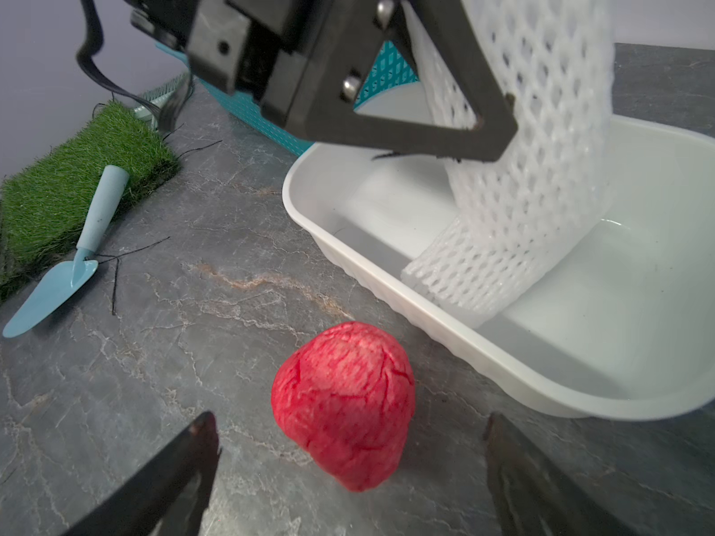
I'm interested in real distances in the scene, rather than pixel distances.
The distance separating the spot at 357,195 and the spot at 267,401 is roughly 0.173 m.
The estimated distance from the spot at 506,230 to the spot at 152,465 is 0.148 m.
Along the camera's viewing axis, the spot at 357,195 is 0.274 m out.
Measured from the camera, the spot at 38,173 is 0.432 m away.
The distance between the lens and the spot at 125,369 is 0.242 m.
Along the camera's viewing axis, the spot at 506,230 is 0.140 m out.
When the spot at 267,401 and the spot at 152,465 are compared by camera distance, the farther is the spot at 267,401.
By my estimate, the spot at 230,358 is 0.226 m from the camera.
